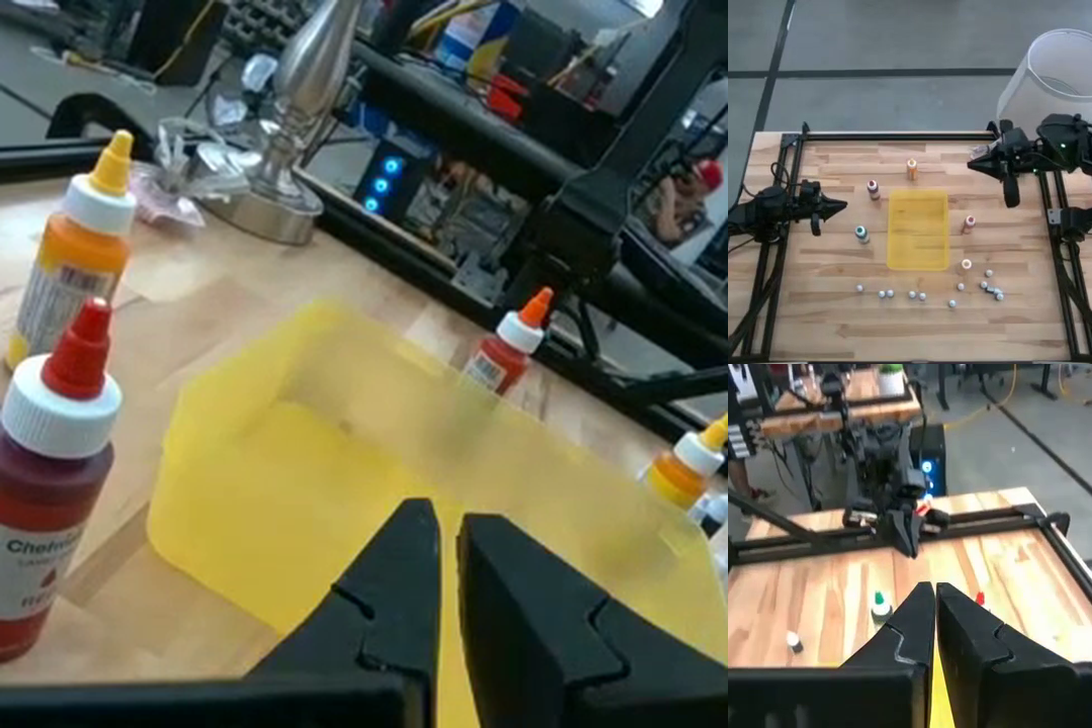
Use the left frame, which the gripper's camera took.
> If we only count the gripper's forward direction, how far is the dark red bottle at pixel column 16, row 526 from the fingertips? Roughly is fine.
About 8 centimetres
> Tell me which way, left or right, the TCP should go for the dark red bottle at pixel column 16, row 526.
Left
